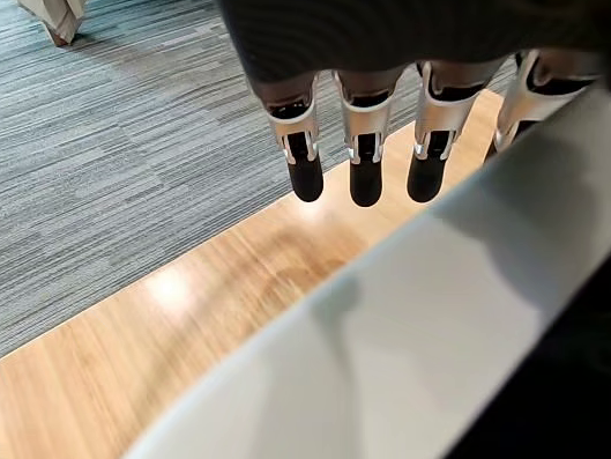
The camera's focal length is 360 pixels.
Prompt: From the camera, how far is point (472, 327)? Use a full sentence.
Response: In camera coordinates, point (472, 327) has a depth of 79 mm.

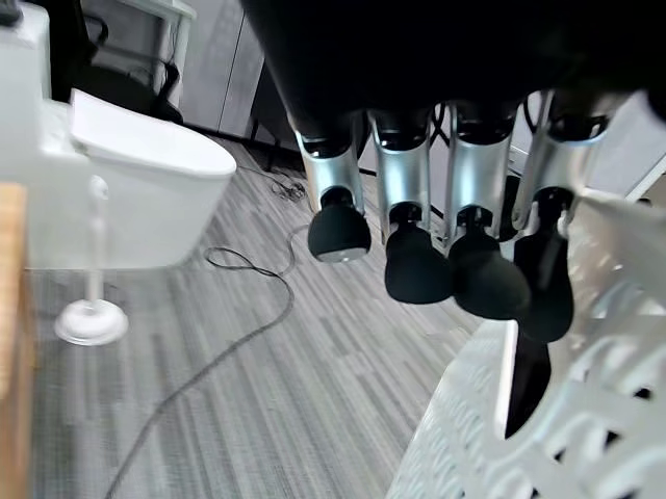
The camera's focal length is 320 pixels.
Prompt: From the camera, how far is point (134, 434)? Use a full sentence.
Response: In camera coordinates, point (134, 434) has a depth of 689 mm.

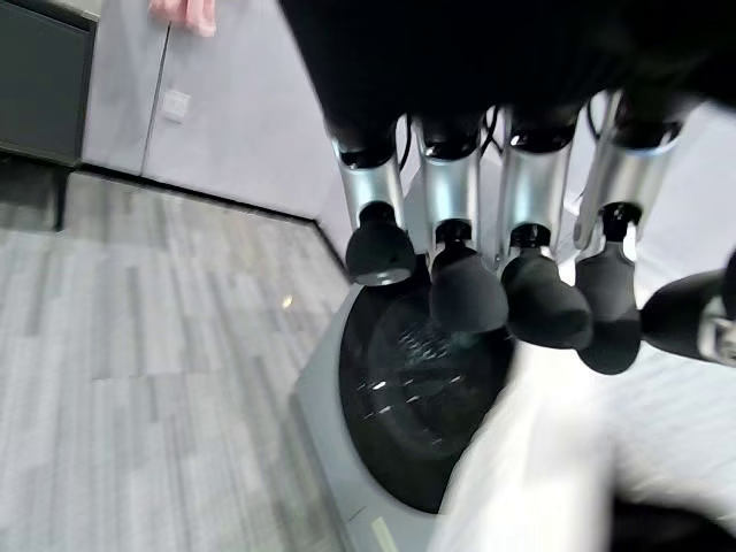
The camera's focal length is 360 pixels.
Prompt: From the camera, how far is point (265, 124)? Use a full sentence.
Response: In camera coordinates, point (265, 124) has a depth of 1590 mm.

